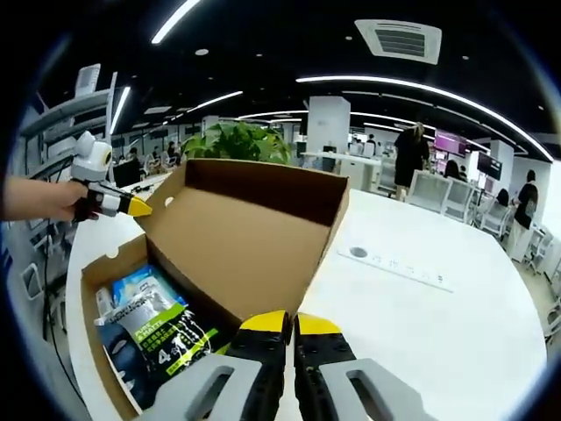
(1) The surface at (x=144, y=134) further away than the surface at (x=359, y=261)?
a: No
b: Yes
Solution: b: Yes
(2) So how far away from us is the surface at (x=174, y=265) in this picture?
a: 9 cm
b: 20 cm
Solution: b: 20 cm
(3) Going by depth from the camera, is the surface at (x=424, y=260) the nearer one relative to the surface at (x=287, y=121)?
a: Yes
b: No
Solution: a: Yes
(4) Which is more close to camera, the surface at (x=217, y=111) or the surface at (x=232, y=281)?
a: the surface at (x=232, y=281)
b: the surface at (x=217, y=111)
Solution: a: the surface at (x=232, y=281)
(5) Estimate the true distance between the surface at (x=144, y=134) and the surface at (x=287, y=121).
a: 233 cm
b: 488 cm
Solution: b: 488 cm
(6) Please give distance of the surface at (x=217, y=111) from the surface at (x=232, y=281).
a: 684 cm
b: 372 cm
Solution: a: 684 cm
